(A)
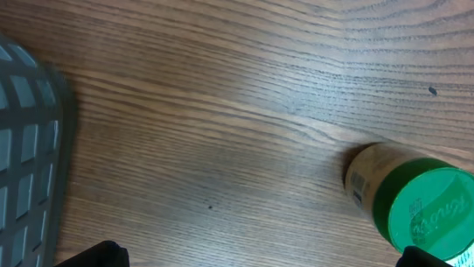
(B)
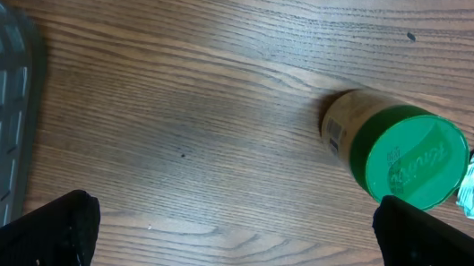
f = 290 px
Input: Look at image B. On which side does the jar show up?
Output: Right
